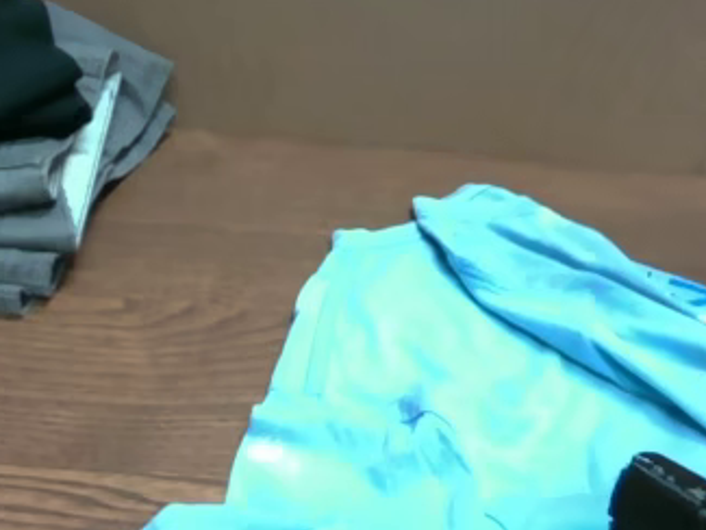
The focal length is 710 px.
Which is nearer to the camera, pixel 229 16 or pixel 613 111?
pixel 229 16

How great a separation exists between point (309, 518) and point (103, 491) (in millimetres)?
85

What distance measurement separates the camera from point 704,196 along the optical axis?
0.615 m

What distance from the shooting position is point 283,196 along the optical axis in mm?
517

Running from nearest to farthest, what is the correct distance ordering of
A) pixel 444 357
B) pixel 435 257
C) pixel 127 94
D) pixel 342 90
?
pixel 444 357, pixel 435 257, pixel 127 94, pixel 342 90

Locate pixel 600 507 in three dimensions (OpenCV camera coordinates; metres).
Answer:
(0.105, 0.104, 0.319)

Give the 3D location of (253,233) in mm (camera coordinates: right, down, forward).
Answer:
(-67, -21, 467)

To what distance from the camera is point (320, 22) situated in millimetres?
553

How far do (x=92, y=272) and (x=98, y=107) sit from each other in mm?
133

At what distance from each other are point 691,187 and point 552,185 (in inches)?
5.19

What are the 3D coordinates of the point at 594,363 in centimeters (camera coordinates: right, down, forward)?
(12.9, 5.3, 39.8)

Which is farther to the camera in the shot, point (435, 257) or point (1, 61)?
point (435, 257)

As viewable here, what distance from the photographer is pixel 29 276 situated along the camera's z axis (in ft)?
1.183

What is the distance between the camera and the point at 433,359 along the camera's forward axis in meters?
0.385

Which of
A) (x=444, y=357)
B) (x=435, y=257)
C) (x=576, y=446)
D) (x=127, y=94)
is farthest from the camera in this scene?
(x=127, y=94)

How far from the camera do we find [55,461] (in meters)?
0.291

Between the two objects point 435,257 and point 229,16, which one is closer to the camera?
point 435,257

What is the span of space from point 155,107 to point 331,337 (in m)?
0.269

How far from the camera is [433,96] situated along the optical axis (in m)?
0.596

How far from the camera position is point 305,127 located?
0.603m

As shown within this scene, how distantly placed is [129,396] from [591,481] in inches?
8.46

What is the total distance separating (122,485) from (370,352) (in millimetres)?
147

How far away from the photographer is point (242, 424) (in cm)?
32.7
